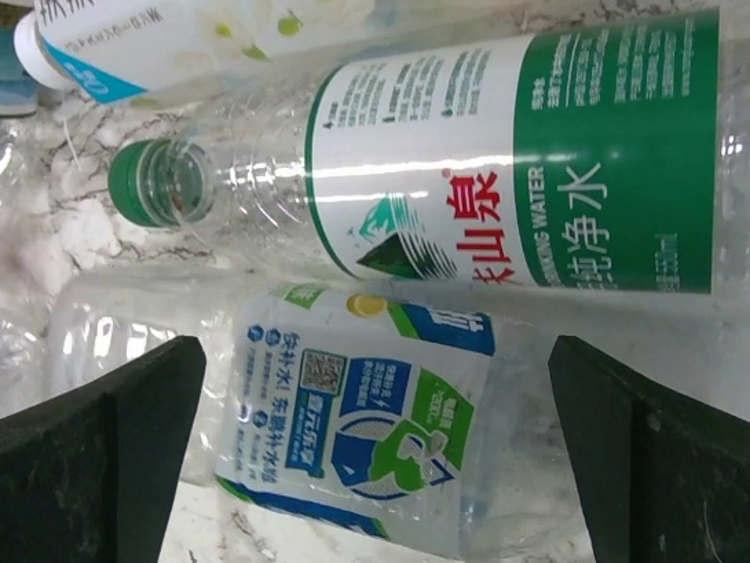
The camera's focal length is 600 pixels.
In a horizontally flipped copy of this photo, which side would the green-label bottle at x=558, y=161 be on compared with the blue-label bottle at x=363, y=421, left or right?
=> left
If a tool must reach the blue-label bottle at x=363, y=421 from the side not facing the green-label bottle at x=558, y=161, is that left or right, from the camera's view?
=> left
